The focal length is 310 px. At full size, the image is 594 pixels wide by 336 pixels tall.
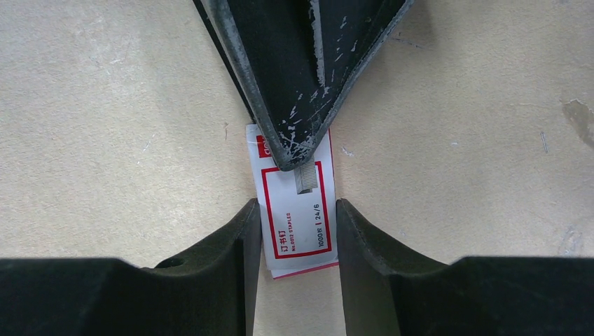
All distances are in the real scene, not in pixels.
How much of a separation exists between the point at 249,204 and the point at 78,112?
88mm

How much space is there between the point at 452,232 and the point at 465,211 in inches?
0.56

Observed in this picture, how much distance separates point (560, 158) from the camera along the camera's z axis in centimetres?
17.0

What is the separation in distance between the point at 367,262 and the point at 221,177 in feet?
0.315

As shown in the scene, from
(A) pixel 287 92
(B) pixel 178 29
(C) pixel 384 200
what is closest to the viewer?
(A) pixel 287 92

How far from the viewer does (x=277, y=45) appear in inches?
3.18

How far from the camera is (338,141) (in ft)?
0.502

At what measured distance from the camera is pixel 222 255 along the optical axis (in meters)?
0.078

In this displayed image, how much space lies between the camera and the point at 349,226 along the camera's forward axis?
4.10 inches

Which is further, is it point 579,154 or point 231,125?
point 579,154

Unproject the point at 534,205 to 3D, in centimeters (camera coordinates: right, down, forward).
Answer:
(13.3, 1.9, 17.3)

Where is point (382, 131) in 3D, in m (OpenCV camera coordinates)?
(0.041, -0.021, 0.155)

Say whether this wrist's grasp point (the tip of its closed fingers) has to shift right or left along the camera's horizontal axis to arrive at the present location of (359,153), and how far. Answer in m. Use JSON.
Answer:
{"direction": "right", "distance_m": 0.031}

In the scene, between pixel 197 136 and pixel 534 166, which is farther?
pixel 534 166

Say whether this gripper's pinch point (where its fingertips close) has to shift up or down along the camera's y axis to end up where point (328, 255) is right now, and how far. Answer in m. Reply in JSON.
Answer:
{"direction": "down", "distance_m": 0.024}

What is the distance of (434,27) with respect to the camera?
0.489 ft

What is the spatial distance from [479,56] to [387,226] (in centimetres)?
10.0

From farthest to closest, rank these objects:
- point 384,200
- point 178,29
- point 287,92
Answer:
point 384,200 > point 178,29 > point 287,92

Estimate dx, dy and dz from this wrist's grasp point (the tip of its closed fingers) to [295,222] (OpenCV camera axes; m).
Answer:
(-0.002, 0.007, -0.010)

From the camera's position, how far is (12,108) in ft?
0.435

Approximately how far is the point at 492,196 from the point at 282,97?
14.1 centimetres

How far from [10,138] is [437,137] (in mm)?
203

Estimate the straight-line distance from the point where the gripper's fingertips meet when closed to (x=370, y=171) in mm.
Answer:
41

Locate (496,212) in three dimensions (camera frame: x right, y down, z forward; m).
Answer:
(0.110, 0.022, 0.171)

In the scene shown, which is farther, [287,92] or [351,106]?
[351,106]

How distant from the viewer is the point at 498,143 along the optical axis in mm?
164

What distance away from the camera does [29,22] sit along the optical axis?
128 mm
